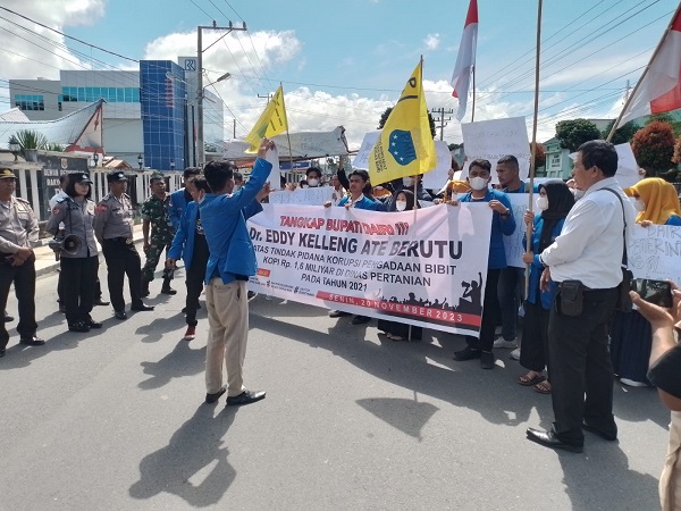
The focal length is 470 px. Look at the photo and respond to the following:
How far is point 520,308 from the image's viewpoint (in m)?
4.87

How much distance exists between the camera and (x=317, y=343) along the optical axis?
17.1ft

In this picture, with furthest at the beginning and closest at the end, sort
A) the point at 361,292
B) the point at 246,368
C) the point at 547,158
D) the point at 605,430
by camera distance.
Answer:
the point at 547,158, the point at 361,292, the point at 246,368, the point at 605,430

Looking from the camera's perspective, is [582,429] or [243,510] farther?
[582,429]

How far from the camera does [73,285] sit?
5.69 m

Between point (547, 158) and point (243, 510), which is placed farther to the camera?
point (547, 158)

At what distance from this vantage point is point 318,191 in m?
7.25

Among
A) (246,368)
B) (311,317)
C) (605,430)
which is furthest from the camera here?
(311,317)

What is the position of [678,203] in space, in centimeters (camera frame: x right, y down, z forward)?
(306, -47, 429)

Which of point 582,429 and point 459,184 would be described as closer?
point 582,429

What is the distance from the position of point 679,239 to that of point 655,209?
0.34m

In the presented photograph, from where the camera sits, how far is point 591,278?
2924 mm

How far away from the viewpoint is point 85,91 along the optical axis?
68.1 metres

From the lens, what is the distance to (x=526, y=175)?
6430 millimetres

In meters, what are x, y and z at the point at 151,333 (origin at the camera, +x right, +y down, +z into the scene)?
(-2.25, 0.93, 5.63)

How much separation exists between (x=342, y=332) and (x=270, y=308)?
1477mm

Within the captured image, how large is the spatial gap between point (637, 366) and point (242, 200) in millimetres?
3657

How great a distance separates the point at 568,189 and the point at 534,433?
6.19 feet

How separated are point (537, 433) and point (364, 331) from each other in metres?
2.72

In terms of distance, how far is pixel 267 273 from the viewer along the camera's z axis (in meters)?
6.41

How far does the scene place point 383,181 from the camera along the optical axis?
185 inches

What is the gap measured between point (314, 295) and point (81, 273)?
287 centimetres

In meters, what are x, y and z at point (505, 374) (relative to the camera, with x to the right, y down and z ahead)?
(1.54, 1.10, 4.41)
